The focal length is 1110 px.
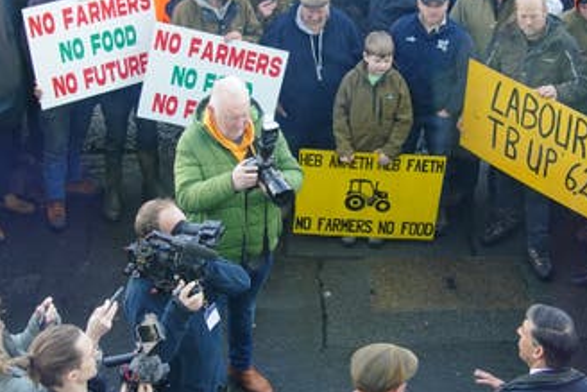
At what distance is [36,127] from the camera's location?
8000mm

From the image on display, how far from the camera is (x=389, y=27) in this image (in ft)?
25.0

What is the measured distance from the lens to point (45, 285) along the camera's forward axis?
286 inches

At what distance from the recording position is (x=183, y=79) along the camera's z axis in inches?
288

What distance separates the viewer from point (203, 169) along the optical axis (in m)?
5.84

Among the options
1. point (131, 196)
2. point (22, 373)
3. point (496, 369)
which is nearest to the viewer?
point (22, 373)

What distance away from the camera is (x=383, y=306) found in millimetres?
7154

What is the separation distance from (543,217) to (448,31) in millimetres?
1407

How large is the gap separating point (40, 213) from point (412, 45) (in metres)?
2.91

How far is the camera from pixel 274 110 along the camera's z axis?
24.5 ft

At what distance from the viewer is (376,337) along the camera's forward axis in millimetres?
6898

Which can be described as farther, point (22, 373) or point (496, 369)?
point (496, 369)

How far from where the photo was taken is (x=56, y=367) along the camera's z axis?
4.36 meters

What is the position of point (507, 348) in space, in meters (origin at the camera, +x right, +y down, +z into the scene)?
(1.31, 0.93, 6.84)

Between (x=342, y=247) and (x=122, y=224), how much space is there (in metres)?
1.57

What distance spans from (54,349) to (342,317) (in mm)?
2965

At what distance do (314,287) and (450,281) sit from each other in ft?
3.01

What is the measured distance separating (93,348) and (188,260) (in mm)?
538

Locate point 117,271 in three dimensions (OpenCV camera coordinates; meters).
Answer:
(-1.17, 0.49, 7.38)

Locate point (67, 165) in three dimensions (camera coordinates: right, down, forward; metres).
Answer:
(-1.58, -0.21, 7.78)

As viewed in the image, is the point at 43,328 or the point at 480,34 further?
the point at 480,34

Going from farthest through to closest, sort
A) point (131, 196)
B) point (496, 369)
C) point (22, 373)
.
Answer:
point (131, 196) > point (496, 369) > point (22, 373)

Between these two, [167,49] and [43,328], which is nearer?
[43,328]
